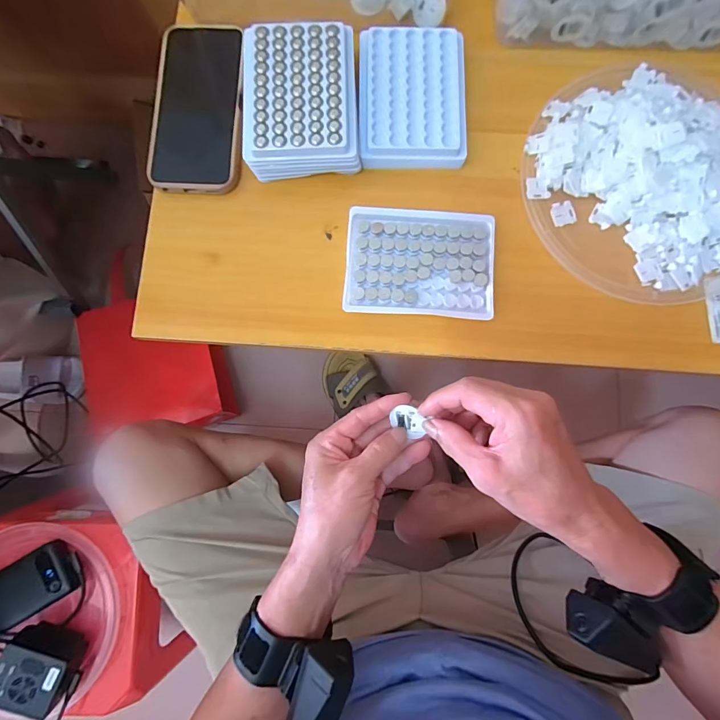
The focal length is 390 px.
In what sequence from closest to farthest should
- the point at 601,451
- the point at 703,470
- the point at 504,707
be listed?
1. the point at 504,707
2. the point at 703,470
3. the point at 601,451

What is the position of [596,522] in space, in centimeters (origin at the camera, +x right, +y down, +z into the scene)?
(15.3, 10.5, 25.2)

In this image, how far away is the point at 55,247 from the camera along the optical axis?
724 mm

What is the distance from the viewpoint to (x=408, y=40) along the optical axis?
0.343 m

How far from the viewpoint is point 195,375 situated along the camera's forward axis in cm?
72.6

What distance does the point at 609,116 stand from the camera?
0.336 meters

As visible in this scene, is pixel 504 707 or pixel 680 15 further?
pixel 680 15

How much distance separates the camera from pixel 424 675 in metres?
0.312

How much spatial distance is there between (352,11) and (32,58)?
0.640 metres

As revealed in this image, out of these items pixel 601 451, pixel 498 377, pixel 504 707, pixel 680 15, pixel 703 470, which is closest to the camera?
pixel 504 707

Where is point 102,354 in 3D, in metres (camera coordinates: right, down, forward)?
(-0.477, -0.011, 0.722)

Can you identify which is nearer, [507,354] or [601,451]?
[507,354]

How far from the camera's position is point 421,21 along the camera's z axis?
36.2cm

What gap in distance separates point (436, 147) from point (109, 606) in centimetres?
65.7

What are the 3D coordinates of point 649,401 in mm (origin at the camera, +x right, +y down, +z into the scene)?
(583, 83, 785)

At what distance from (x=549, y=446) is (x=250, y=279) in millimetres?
277

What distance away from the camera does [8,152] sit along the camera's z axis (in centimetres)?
68.5

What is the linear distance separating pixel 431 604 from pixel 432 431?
23.3 centimetres

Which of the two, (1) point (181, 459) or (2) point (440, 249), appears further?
(1) point (181, 459)

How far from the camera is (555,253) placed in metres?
0.345

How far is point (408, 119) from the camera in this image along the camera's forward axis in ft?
1.113

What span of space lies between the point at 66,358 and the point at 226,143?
2.171 ft

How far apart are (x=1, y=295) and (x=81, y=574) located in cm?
49.8
